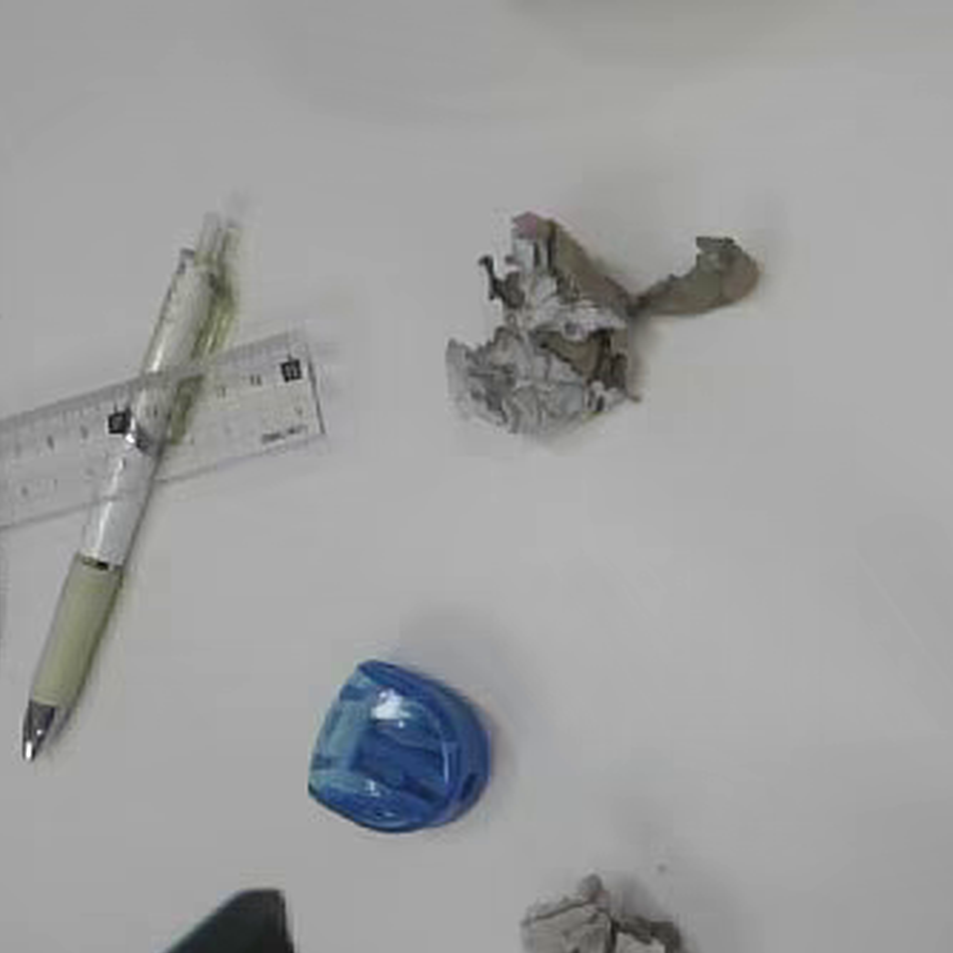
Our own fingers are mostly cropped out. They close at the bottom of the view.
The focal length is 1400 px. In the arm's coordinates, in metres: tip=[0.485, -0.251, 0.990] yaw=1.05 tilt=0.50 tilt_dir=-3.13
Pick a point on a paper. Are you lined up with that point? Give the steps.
Paper: at (549, 369)
Where the gripper would land: (886, 737)
Gap right in the picture ≈ -0.079 m
Gap up in the picture ≈ 0.087 m
Picture right, in the arm's axes = (cos(yaw), sin(yaw)) = (cos(1.05), sin(1.05)) = (0.498, 0.867)
Picture up, in the arm's axes = (-sin(yaw), cos(yaw)) = (-0.867, 0.498)
Move = gap right × picture right + gap up × picture up = -0.079 × (0.498, 0.867) + 0.087 × (-0.867, 0.498) = (-0.115, -0.025) m
Target = tip + move = (0.485, -0.251) + (-0.115, -0.025) = (0.370, -0.276) m
Distance to move = √((-0.115)² + (-0.025)²) = 0.118 m
Lined up (within 0.02 m)? 0.118 ≥ 0.02, so no
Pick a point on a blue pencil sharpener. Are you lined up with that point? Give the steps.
Blue pencil sharpener: at (403, 748)
Where the gripper would land: (886, 737)
Gap right in the picture ≈ -0.111 m
Gap up in the picture ≈ -0.003 m
Picture right, in the arm's axes = (cos(yaw), sin(yaw)) = (cos(1.05), sin(1.05)) = (0.498, 0.867)
Picture up, in the arm's axes = (-sin(yaw), cos(yaw)) = (-0.867, 0.498)
Move = gap right × picture right + gap up × picture up = -0.111 × (0.498, 0.867) + (-0.003) × (-0.867, 0.498) = (-0.053, -0.098) m
Target = tip + move = (0.485, -0.251) + (-0.053, -0.098) = (0.432, -0.349) m
Distance to move = √((-0.053)² + (-0.098)²) = 0.111 m
Lined up (within 0.02 m)? 0.111 ≥ 0.02, so no
